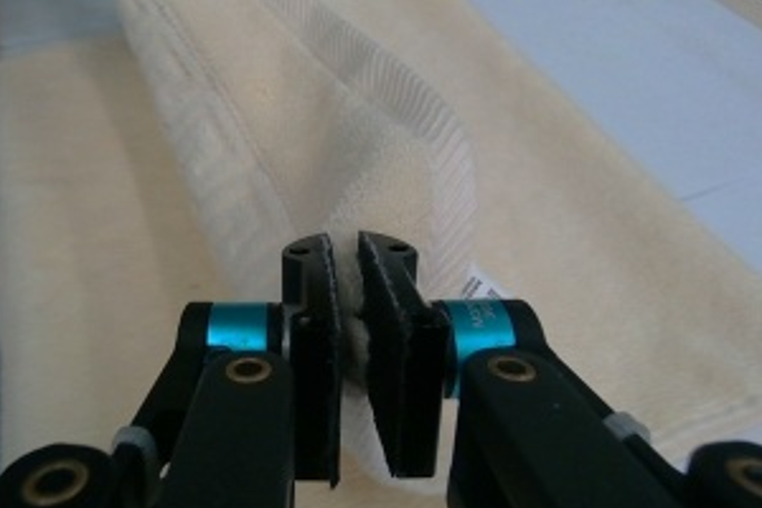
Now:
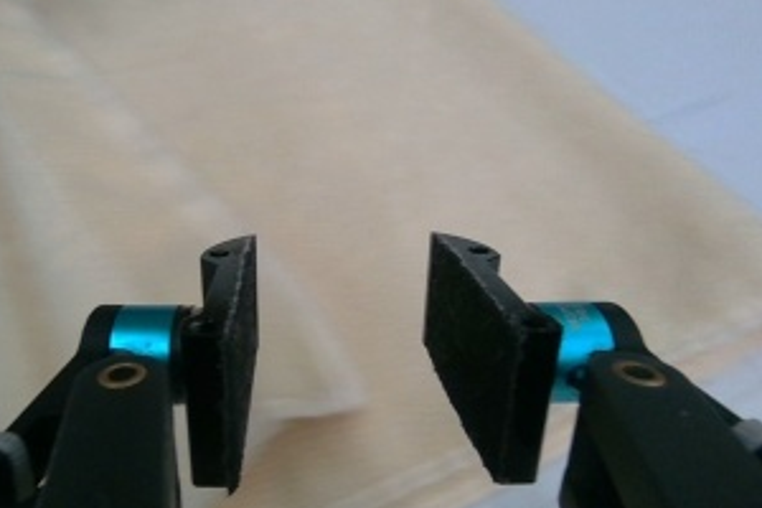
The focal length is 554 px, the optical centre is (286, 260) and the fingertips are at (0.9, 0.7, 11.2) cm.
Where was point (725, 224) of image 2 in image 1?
[737, 296]
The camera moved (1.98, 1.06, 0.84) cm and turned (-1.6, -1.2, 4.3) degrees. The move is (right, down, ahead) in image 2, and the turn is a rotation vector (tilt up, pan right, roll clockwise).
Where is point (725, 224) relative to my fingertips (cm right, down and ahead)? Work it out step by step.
Match in image 1: (737, 296)
Lens distortion: small
Without the rotation = (737, 296) rotated by (1.6, 1.2, -4.3) degrees = (757, 246)
Parallax in x = 757 - 725 = 32 px
Pixels from centre = 757 - 286 = 471 px
Depth = (focal length * move right - pixels from centre * move ahead) / parallax = (554 * 1.98 - 471 * 0.84) / 32 = (1096.92 - 395.64) / 32 = 701.28 / 32 = 21.9 cm
Right of the camera: about 17.5 cm
Down from the camera: about -1.4 cm
Offset = (right, down, depth) - fingertips = (17.5, -1.4, 21.9) - (0.9, 0.7, 11.2) = (16.6, -2.1, 10.7) cm
Would closing now pinch that exact spot? no
